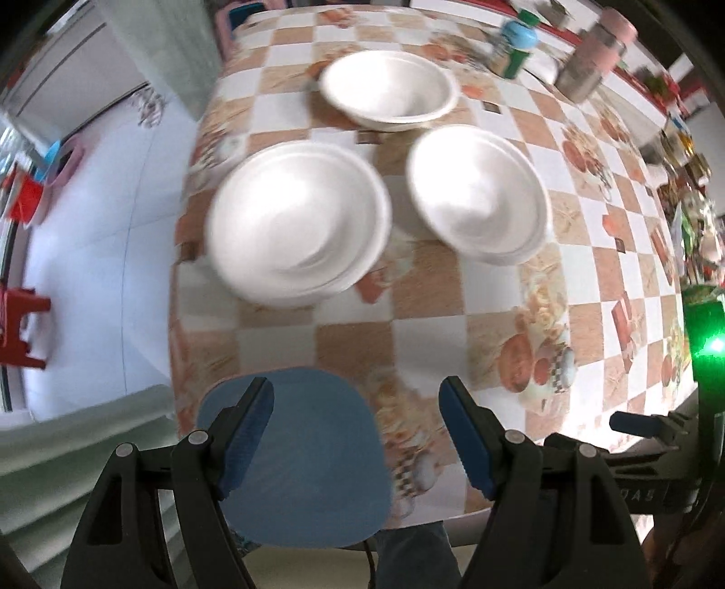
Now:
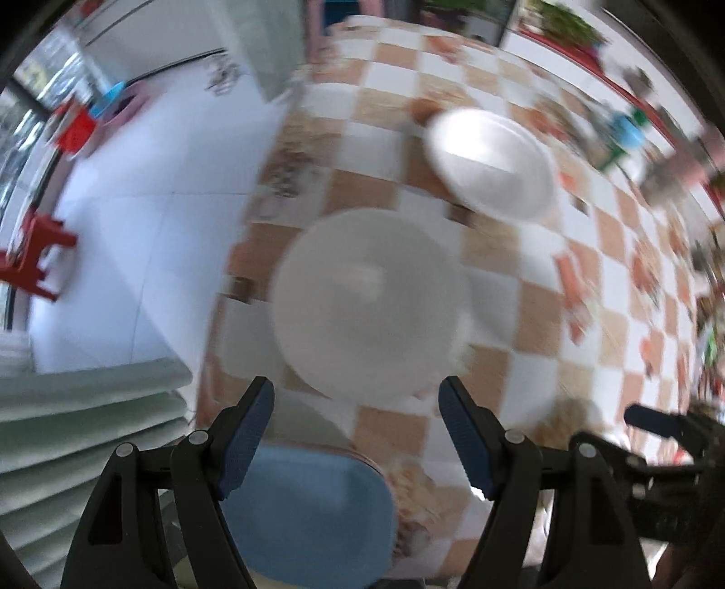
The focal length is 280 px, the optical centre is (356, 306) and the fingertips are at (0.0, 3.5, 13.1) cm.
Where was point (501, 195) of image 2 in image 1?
[403, 111]
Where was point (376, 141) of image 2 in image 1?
[283, 103]
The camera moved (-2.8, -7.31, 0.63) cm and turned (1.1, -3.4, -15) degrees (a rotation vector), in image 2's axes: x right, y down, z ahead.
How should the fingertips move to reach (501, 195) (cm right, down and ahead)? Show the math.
In image 1: (403, 111)
Lens distortion: too large to triangulate
Depth by eye ≈ 24.3 cm
Right of the camera ≈ 14.9 cm
Down from the camera ≈ -11.4 cm
From the fingertips = (right, down, depth) − fingertips = (14.9, -11.4, 24.3) − (0.0, 3.5, 13.1) = (14.9, -14.9, 11.2) cm
Would the fingertips close on that exact spot? no
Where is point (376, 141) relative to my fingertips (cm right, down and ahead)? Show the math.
In image 1: (283, 103)
Lens distortion: too large to triangulate
Depth by eye ≈ 26.4 cm
Right of the camera ≈ 2.1 cm
Down from the camera ≈ -17.8 cm
From the fingertips = (right, down, depth) − fingertips = (2.1, -17.8, 26.4) − (0.0, 3.5, 13.1) = (2.1, -21.3, 13.3) cm
Would the fingertips close on that exact spot? no
